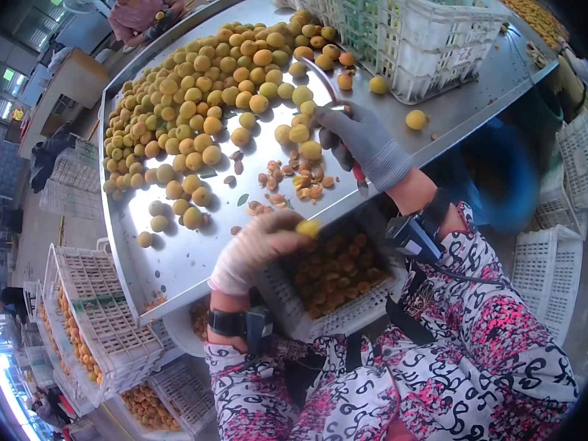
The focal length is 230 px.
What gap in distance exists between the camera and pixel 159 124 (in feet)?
1.611

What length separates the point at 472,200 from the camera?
0.404 meters

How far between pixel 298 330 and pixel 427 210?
0.477m

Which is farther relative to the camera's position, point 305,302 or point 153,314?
point 305,302

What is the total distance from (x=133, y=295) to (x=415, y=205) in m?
0.612

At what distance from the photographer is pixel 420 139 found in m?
0.400

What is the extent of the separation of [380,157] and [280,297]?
48.2cm

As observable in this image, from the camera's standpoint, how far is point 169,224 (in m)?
0.482

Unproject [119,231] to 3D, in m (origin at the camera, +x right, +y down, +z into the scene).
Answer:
(-0.494, 0.030, 0.499)

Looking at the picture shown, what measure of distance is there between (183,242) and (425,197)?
481 mm

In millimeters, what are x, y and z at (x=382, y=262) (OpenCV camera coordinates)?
(293, 139, 696)

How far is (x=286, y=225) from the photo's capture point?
0.306 meters

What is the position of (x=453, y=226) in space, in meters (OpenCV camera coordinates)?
(0.189, 0.007, 0.216)

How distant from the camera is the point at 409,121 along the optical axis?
0.383 m

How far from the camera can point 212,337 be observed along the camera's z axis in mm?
282

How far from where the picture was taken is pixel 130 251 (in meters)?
0.496

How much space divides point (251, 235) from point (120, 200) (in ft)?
1.709

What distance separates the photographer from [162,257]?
0.476m

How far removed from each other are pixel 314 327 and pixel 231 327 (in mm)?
423
